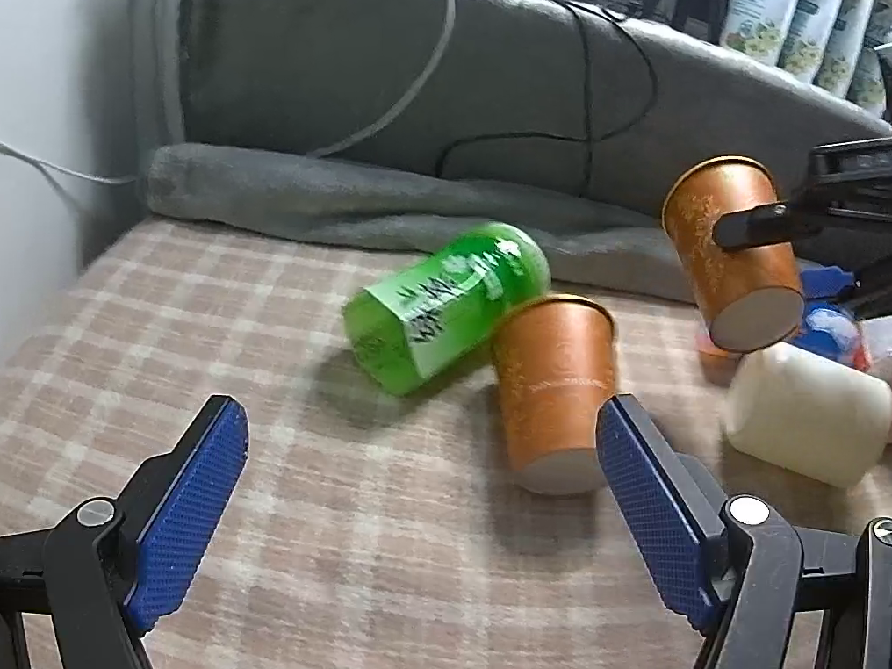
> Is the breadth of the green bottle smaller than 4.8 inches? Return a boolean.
true
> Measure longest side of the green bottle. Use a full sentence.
Based on the photo, the length of the green bottle is estimated at 4.9 inches.
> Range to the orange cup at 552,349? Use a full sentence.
Relative to the camera, the orange cup at 552,349 sits at a depth of 10.0 inches.
